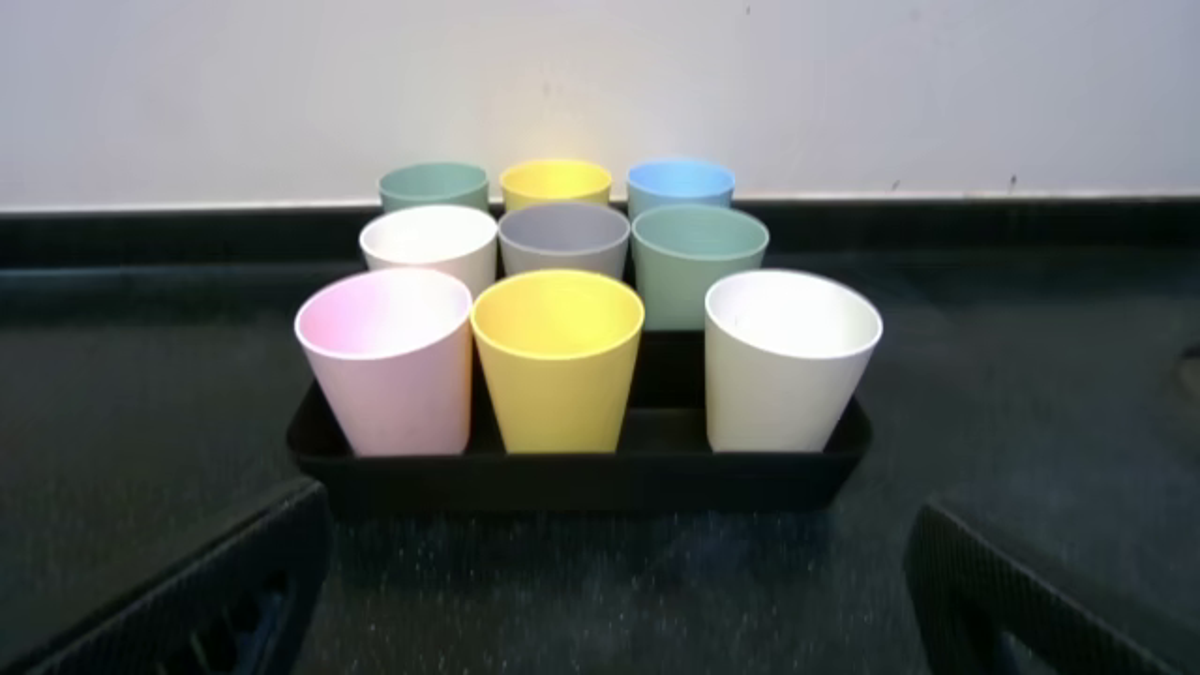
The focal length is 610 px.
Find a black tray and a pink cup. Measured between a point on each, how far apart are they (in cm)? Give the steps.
Black tray: pixel (664, 475), depth ~ 26.5 cm
Pink cup: pixel (381, 321), depth ~ 28.8 cm
Gap across the image ~ 14.8 cm
Depth gap = 28.8 - 26.5 = 2.3 cm
Straight-line distance = sqrt(gap across the image**2 + depth gap**2) = sqrt(14.8**2 + 2.3**2) = 15.0 cm
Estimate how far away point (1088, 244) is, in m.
0.521
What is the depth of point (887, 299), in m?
0.454
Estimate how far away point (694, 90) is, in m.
0.442
